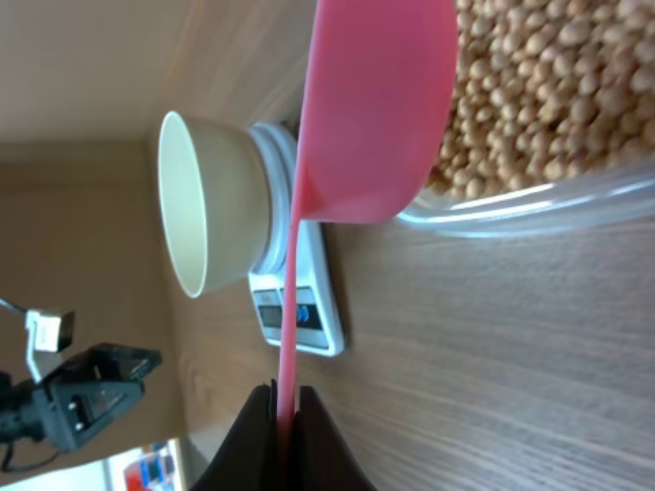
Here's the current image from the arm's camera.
Q1. distance from camera to the point at (420, 307)? I need it in millimeters. No need to be exact.
A1. around 288 mm

Q2. distance from camera to the point at (283, 182)? I need it in millimeters. No need to be exact.
A2. around 364 mm

Q3. distance from camera to the point at (94, 392)? I need it in millimeters. No need to be exact.
A3. around 402 mm

Q4. distance from camera to the point at (493, 160)? I need it in millimeters. No need to be exact.
A4. around 166 mm

